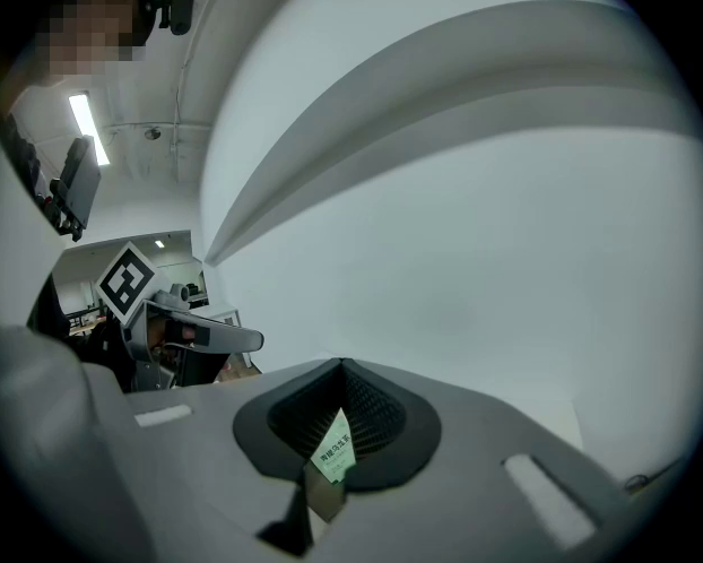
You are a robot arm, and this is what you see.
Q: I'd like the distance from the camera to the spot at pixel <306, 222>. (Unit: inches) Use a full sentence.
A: From the lens, the spot at pixel <306, 222> is about 24.0 inches away.
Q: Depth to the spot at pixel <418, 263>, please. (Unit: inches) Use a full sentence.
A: From where the picture was taken, the spot at pixel <418, 263> is about 15.1 inches away.
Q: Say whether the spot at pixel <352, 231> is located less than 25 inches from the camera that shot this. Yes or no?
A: Yes
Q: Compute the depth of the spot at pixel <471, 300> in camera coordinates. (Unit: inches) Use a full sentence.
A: In camera coordinates, the spot at pixel <471, 300> has a depth of 12.6 inches.
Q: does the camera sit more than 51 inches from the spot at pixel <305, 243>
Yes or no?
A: No
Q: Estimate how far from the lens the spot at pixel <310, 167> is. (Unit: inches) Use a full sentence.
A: By my estimate, the spot at pixel <310, 167> is 21.5 inches from the camera.
